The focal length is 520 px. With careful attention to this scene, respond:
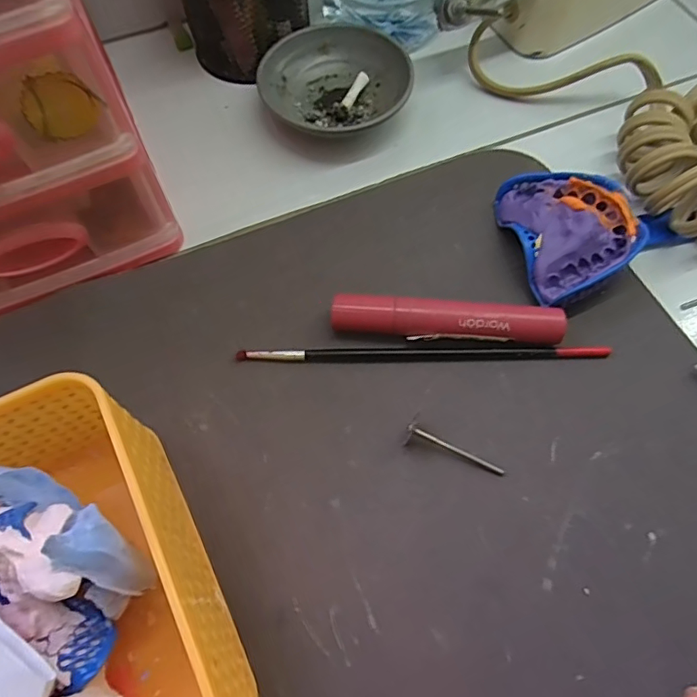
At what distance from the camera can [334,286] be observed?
0.883 feet

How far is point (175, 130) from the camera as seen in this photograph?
31.5cm

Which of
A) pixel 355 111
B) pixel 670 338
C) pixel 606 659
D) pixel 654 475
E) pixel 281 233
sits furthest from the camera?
pixel 355 111

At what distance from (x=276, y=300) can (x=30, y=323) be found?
0.12 m

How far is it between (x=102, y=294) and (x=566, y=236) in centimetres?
23.3

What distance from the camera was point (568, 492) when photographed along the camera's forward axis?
218mm

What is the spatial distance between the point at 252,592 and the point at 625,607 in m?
0.14

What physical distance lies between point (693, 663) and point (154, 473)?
20.8 cm

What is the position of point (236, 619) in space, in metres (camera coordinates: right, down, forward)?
(-0.043, 0.103, 0.197)

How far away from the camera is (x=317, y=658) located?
19.2 cm

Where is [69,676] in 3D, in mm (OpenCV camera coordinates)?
(-87, 102, 161)

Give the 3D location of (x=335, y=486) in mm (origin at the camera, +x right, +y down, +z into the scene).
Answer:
(-6, 59, 221)

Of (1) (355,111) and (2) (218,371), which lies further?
(1) (355,111)

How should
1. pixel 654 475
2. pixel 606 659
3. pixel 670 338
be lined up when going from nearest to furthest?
1. pixel 606 659
2. pixel 654 475
3. pixel 670 338

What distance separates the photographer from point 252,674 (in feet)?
0.61

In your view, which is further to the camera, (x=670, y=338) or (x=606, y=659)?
(x=670, y=338)

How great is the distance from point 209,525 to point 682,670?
18.4 centimetres

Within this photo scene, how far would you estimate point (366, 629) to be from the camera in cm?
19.6

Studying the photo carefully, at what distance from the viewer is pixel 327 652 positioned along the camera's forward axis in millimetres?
193

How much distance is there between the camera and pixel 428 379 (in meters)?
0.24

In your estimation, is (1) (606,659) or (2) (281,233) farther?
(2) (281,233)

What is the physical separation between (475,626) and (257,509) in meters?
0.10

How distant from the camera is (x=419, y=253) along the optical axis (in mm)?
274
